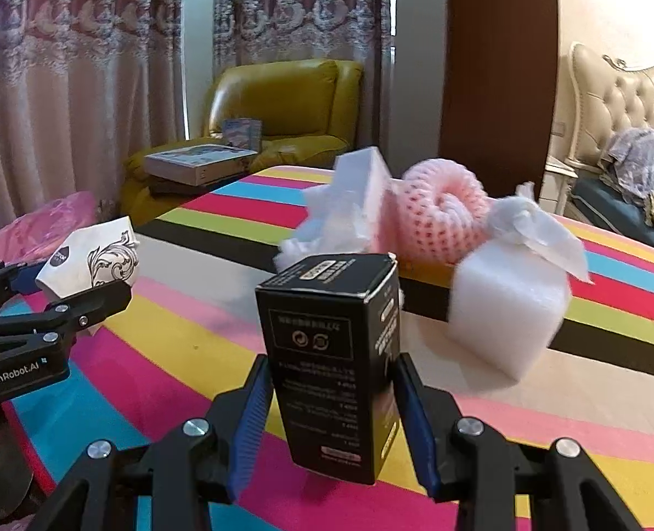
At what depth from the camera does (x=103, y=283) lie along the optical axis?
0.154 meters

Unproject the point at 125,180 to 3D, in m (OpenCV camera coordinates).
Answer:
(-0.917, -0.393, 1.310)

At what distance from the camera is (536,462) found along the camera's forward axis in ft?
0.207

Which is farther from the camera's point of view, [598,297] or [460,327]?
[598,297]

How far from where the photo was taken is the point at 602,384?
0.161 m

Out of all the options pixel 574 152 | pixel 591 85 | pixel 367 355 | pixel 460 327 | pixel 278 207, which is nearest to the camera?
pixel 367 355

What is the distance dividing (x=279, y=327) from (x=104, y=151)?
61.33 inches

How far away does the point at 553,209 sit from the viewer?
4.604ft

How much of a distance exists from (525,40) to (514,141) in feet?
0.807

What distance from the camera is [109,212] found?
52.10 inches

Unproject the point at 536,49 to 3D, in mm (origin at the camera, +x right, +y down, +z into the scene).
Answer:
(454, -482, 522)

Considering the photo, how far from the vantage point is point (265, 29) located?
161.2cm

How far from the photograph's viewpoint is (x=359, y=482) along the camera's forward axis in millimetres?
114

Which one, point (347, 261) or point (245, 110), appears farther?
point (245, 110)

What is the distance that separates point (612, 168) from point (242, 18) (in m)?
2.180

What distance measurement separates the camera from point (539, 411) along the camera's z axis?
15.4 centimetres

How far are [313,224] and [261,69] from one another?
1.611 m
